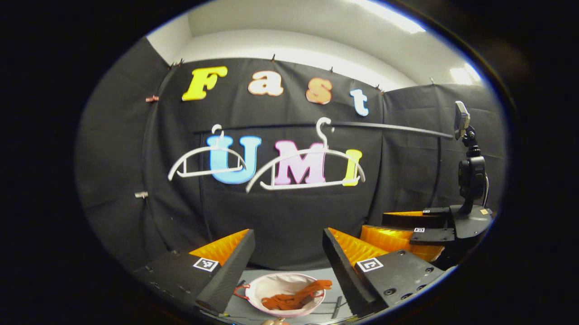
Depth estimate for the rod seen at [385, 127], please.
Roughly 28.7 centimeters.
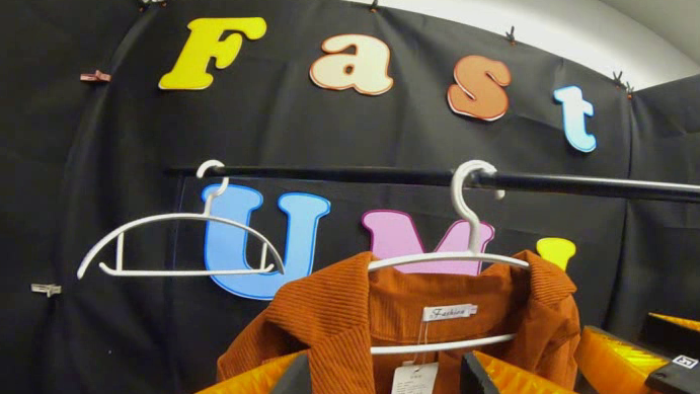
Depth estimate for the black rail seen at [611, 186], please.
Roughly 20.5 centimeters.
